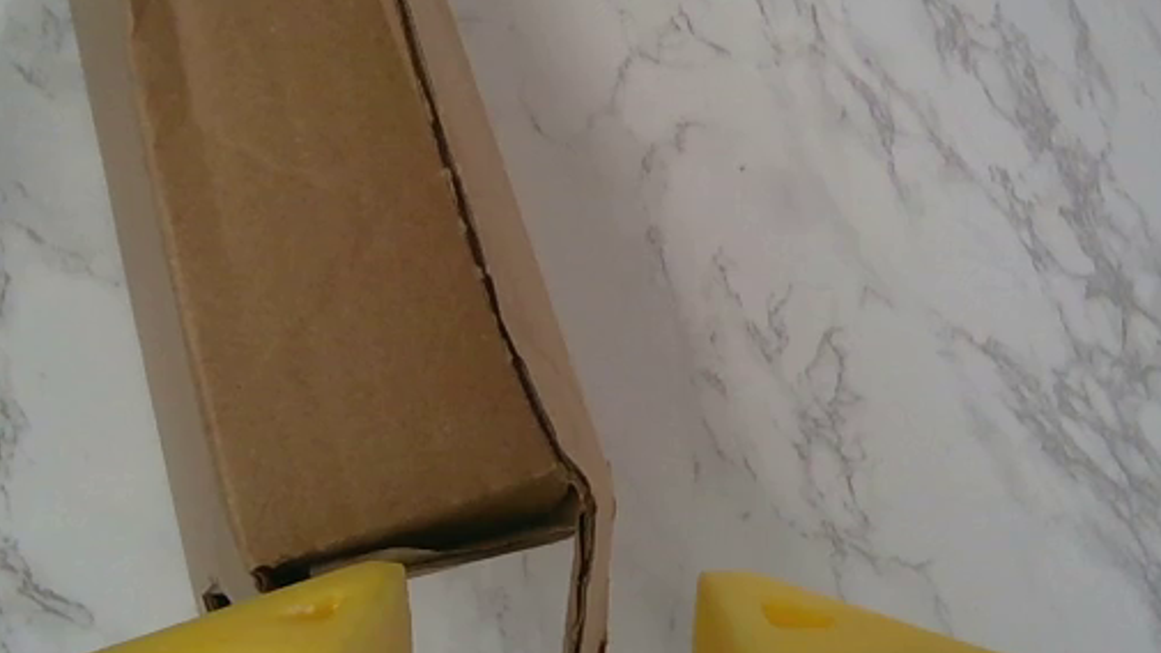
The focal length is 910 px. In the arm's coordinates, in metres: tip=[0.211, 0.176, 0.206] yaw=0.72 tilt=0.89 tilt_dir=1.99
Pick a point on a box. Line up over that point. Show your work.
Box: at (362, 380)
Spot straight below the gripper: (321, 636)
Offset right in the image ≈ -0.017 m, ignoring height (the point only appears right of the landing spot because of the viewpoint)
Offset up in the image ≈ 0.032 m
Image right, in the arm's axes = (cos(yaw), sin(yaw)) = (cos(0.72), sin(0.72)) = (0.752, 0.659)
Image up, in the arm's axes = (-sin(yaw), cos(yaw)) = (-0.659, 0.752)
Move = offset right × image right + offset up × image up = -0.017 × (0.752, 0.659) + 0.032 × (-0.659, 0.752) = (-0.034, 0.013) m
Goal = tip + move = (0.211, 0.176) + (-0.034, 0.013) = (0.177, 0.189) m
Length of the move = √((-0.034)² + 0.013²) = 0.036 m
Lined up before the move (within 0.02 m)? 0.036 ≥ 0.02, so no
